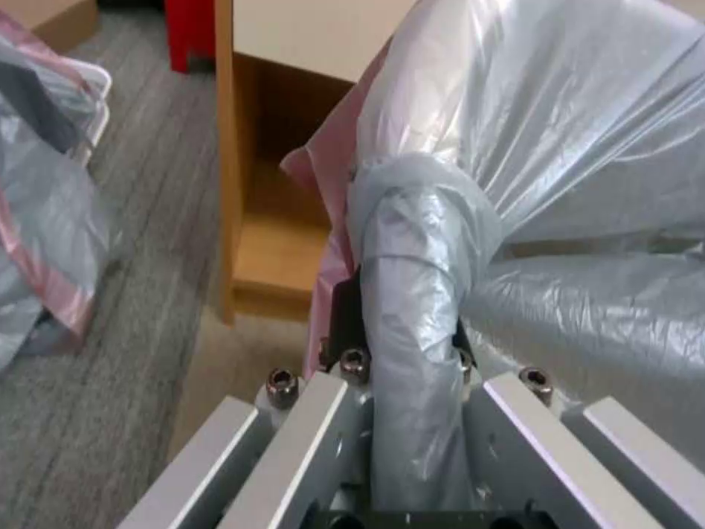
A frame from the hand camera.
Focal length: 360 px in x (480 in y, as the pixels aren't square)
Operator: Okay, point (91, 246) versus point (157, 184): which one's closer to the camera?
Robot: Point (91, 246).
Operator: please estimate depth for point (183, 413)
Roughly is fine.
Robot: About 16 inches.
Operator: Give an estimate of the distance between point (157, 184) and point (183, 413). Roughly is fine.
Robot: About 13 inches.
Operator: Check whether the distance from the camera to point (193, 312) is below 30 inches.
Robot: Yes.
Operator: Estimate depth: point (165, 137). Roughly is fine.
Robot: About 26 inches.
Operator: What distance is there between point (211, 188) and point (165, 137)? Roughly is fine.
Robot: About 5 inches.
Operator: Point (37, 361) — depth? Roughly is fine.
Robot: About 16 inches.
